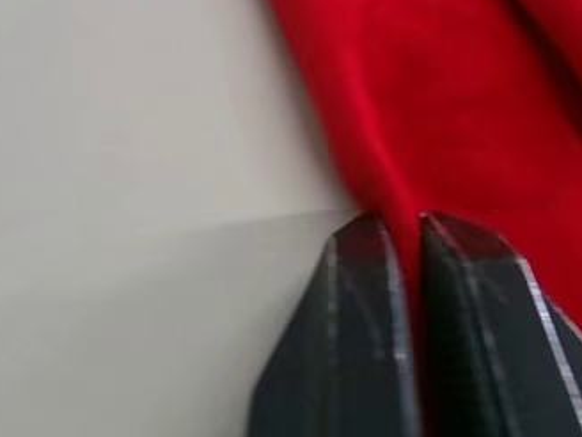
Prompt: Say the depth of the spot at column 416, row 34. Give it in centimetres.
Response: I'd say 12 cm.

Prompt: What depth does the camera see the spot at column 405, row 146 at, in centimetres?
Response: Maybe 10 cm.

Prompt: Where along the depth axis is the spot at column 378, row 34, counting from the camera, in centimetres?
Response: 11 cm.

